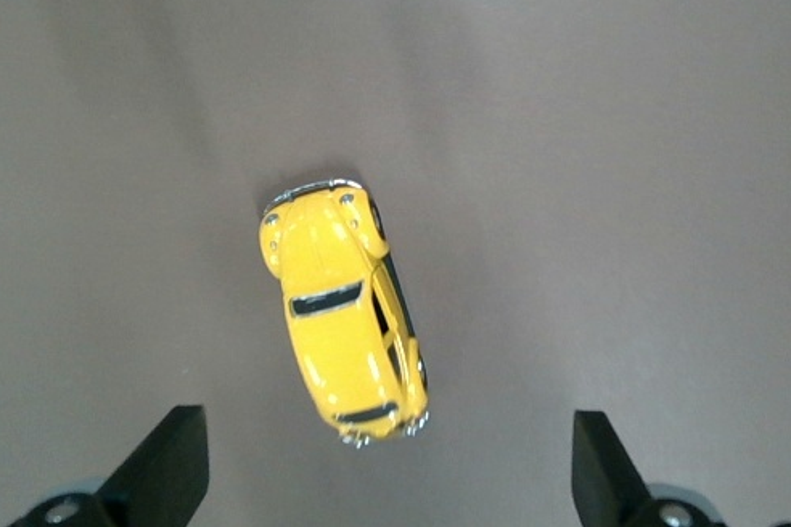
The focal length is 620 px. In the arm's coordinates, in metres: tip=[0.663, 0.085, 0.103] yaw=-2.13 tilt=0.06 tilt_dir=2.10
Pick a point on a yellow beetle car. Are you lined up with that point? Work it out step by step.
Yellow beetle car: pixel (346, 317)
Going straight down, the gripper lands at: (415, 296)
Error right in the picture ≈ -0.024 m
Error up in the picture ≈ 0.004 m
Picture right, in the arm's axes = (cos(yaw), sin(yaw)) = (cos(-2.13), sin(-2.13)) = (-0.531, -0.848)
Picture up, in the arm's axes = (-sin(yaw), cos(yaw)) = (0.848, -0.531)
Move = error right × picture right + error up × picture up = -0.024 × (-0.531, -0.848) + 0.004 × (0.848, -0.531) = (0.016, 0.018) m
Target = tip + move = (0.663, 0.085) + (0.016, 0.018) = (0.679, 0.103) m
Distance to move = √(0.016² + 0.018²) = 0.024 m
Lined up (within 0.02 m)? 0.024 ≥ 0.02, so no
